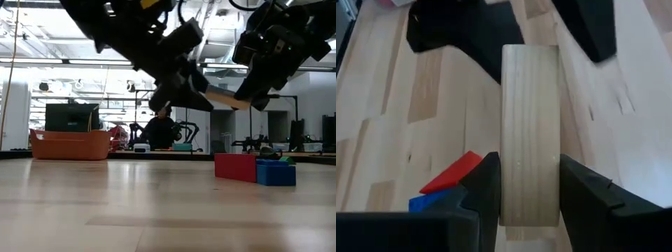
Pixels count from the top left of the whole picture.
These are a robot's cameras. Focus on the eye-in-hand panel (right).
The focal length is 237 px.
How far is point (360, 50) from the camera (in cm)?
44.1
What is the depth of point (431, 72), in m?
0.340
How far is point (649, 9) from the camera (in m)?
0.252
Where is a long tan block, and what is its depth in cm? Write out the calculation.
Pixel: (529, 115)
Edge pixels: (529, 46), (529, 226)
Apparent size = 226 - 46 = 180 px
True size: about 7.4 cm
Distance = focal length * true size / apparent size = 237 * 7.4 / 180 = 9.7 cm
